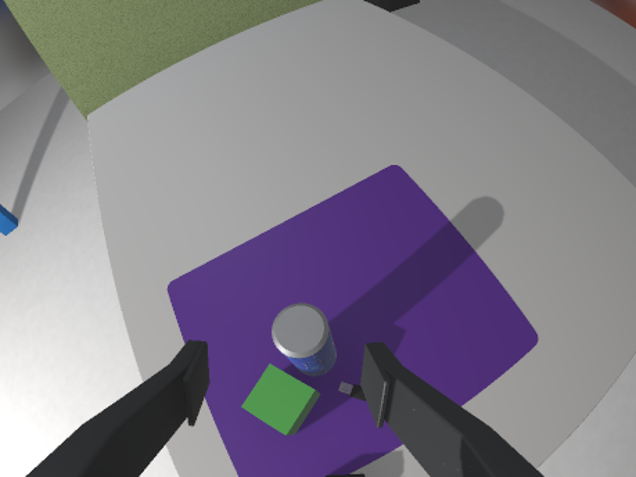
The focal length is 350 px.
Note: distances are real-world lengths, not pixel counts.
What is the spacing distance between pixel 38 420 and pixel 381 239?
5.908 feet

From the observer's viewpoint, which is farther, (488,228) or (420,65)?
(420,65)

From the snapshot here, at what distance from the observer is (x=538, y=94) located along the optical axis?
1.83 meters

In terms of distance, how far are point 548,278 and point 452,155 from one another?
0.25 m

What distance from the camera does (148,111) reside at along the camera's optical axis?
742 millimetres

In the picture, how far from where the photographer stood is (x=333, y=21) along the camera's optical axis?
33.24 inches

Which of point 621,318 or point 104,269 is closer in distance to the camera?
point 621,318

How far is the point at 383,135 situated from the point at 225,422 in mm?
516

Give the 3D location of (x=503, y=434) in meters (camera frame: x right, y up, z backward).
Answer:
(0.233, -0.237, -0.349)

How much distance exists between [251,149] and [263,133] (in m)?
0.04

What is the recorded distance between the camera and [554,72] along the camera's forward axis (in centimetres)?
193.0

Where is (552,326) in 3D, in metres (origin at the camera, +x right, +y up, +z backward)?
(0.322, -0.121, -0.403)

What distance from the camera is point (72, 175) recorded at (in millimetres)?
1979

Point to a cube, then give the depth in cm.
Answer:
[280, 401], 35.1 cm

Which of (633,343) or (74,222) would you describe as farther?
(74,222)

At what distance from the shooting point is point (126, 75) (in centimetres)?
78.6

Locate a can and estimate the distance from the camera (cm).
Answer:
(305,339), 30.9 cm

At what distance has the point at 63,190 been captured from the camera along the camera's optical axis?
1918 millimetres

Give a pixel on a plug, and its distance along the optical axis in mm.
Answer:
(352, 390), 393 mm

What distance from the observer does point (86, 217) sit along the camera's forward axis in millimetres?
1762
